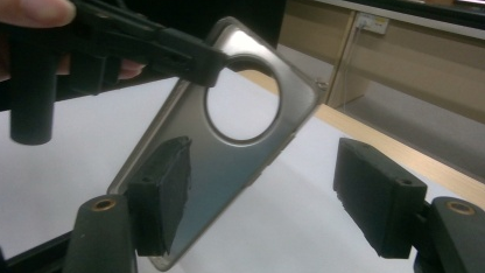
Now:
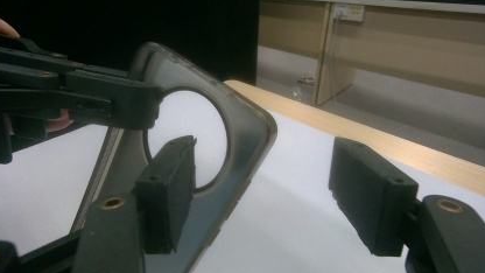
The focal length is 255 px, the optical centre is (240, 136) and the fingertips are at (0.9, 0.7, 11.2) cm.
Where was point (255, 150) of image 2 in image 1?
[302, 113]
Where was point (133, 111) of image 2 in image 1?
[204, 69]
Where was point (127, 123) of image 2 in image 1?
[198, 78]
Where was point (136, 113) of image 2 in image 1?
[206, 72]
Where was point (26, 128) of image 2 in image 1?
[108, 72]
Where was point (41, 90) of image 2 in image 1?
[141, 39]
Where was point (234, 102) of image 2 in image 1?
[292, 73]
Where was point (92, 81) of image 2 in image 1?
[179, 39]
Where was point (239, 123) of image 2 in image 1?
[292, 90]
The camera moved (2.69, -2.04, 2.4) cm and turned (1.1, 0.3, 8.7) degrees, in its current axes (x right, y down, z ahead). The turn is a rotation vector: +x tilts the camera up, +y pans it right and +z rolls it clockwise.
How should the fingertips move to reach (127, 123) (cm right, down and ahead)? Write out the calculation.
Match in image 1: (198, 78)
Lens distortion: small
With the camera's turn undone = (198, 78) rotated by (-1.1, -0.3, -8.7) degrees = (189, 90)
Shift in x = 189 - 127 = 62 px
Pixels from centre = 189 - 240 = -51 px
Depth = (focal length * move right - pixels from centre * move ahead) / shift = (255 * 2.69 - (-51) * 2.4) / 62 = (685.95 - (-122.4)) / 62 = 808.35 / 62 = 13.0 cm
Right of the camera = (x - centre x) * depth / focal length = (127 - 240) * 13.0 / 255 = -5.8 cm
Down from the camera = (y - centre y) * depth / focal length = (123 - 136) * 13.0 / 255 = -0.7 cm
Offset = (right, down, depth) - fingertips = (-5.8, -0.7, 13.0) - (0.9, 0.7, 11.2) = (-6.7, -1.4, 1.8) cm
Between the fingers? no
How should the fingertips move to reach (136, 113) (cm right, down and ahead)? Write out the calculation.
Match in image 1: (206, 72)
Lens distortion: small
With the camera's turn undone = (206, 72) rotated by (-1.1, -0.3, -8.7) degrees = (196, 83)
Shift in x = 196 - 136 = 60 px
Pixels from centre = 196 - 240 = -44 px
Depth = (focal length * move right - pixels from centre * move ahead) / shift = (255 * 2.69 - (-44) * 2.4) / 60 = (685.95 - (-105.6)) / 60 = 791.55 / 60 = 13.2 cm
Right of the camera = (x - centre x) * depth / focal length = (136 - 240) * 13.2 / 255 = -5.4 cm
Down from the camera = (y - centre y) * depth / focal length = (113 - 136) * 13.2 / 255 = -1.2 cm
Offset = (right, down, depth) - fingertips = (-5.4, -1.2, 13.2) - (0.9, 0.7, 11.2) = (-6.3, -1.9, 2.0) cm
Between the fingers? no
